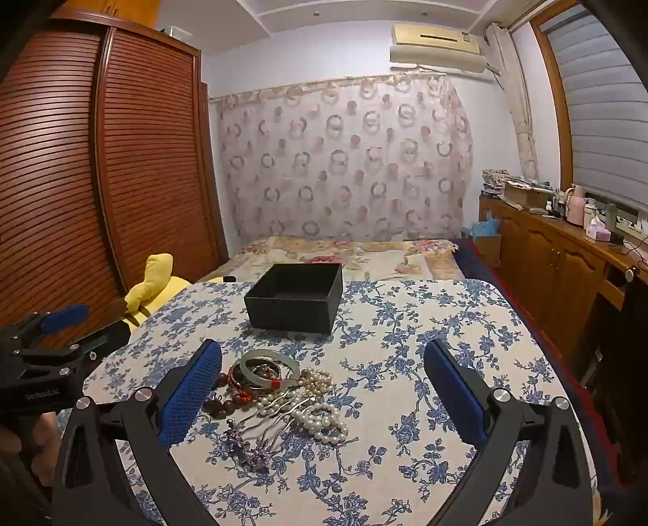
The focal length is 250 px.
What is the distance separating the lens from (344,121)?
1.868 meters

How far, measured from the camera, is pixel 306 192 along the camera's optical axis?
216.6cm

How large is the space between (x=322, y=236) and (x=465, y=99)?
1.924 metres

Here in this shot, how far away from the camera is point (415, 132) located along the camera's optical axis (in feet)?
5.873

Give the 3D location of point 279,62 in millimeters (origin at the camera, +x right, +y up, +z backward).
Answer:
(-404, 1973, -1694)

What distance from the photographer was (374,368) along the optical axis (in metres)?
0.280

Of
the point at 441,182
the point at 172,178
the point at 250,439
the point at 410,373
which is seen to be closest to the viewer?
the point at 250,439

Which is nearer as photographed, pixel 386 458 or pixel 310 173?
pixel 386 458

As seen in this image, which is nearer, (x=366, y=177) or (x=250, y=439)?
(x=250, y=439)

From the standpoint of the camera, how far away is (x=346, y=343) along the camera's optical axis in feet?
1.078

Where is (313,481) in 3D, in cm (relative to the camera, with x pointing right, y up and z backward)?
(-0.8, -17.9, -15.8)

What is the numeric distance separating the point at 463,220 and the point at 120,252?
2.488 metres

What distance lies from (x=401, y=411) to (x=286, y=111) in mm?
2338

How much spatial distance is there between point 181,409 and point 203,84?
2.729m

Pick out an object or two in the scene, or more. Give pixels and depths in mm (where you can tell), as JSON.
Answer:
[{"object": "pearl necklace", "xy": [320, 409]}, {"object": "pale green jade bangle", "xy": [268, 368]}, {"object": "wooden sideboard", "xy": [559, 259]}, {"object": "purple beaded hairpin", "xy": [251, 445], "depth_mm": 194}, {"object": "yellow plush toy", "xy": [156, 289], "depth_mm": 661}, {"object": "brown wooden bead bracelet", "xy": [220, 405]}]

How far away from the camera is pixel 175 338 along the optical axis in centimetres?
36.2

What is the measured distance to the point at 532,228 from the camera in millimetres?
1155

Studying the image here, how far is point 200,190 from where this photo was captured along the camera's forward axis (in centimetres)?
127.0
